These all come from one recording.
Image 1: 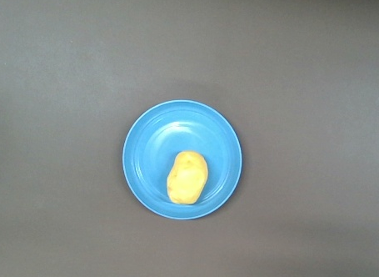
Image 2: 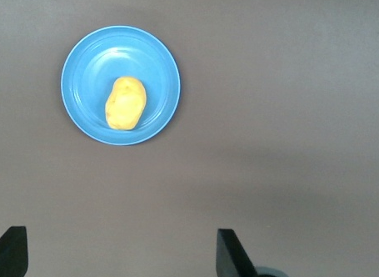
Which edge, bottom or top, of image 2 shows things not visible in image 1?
bottom

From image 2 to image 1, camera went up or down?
up

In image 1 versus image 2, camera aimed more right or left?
left

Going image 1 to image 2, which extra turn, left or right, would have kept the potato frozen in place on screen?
left

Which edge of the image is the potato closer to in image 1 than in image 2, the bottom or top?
bottom

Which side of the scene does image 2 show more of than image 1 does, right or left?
right

